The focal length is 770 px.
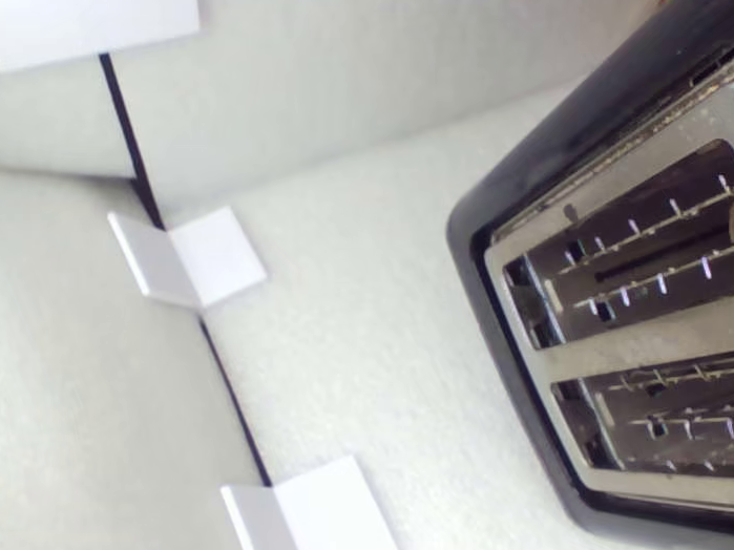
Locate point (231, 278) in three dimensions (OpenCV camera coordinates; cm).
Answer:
(-9.0, 0.2, 51.4)

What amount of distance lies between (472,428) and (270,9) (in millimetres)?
261

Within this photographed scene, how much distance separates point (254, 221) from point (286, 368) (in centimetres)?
10.9

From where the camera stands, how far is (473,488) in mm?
454

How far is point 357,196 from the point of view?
53.7 cm

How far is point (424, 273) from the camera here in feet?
1.71

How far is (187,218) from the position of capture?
0.52 m

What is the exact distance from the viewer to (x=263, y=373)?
48.5cm

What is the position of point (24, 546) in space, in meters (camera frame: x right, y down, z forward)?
(-0.144, 0.114, 0.317)

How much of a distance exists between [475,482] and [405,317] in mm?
114

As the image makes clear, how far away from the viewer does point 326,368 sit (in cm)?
48.8

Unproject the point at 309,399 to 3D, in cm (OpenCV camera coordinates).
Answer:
(-3.5, 7.7, 47.8)

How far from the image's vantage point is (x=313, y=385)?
48.2cm

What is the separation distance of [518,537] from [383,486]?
0.08m

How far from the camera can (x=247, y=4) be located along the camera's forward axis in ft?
1.24

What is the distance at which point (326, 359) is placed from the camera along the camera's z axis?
49.1cm
